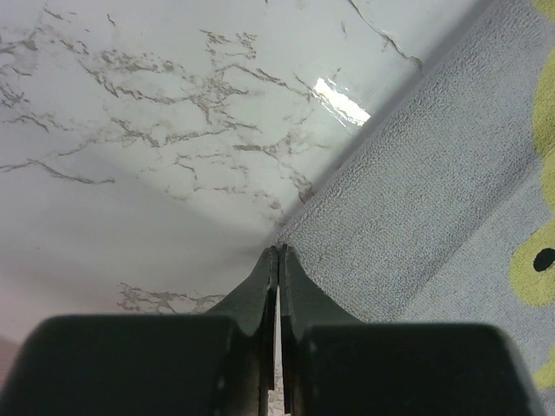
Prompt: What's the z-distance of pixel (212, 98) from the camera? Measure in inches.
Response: 5.2in

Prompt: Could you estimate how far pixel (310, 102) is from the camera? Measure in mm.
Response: 139mm

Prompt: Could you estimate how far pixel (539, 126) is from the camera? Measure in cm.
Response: 15.6cm

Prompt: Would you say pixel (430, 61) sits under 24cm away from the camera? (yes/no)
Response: yes

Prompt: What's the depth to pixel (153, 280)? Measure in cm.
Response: 14.8cm

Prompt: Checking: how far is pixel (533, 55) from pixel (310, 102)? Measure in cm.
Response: 10.0cm

